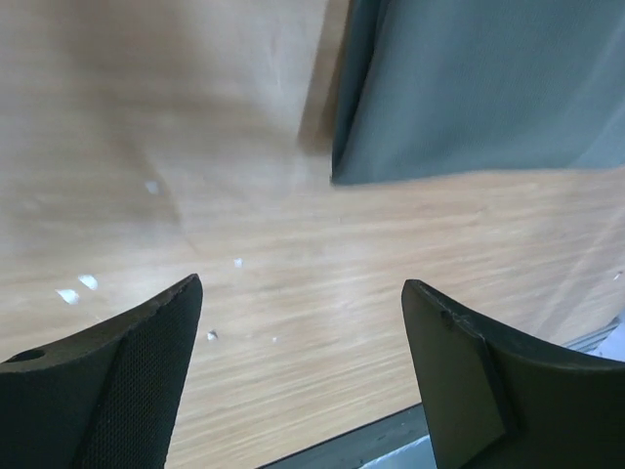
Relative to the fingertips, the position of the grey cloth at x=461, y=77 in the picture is higher.
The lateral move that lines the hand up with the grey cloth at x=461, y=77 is 7 centimeters to the right.
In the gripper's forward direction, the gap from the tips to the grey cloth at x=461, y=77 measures 8 centimeters.
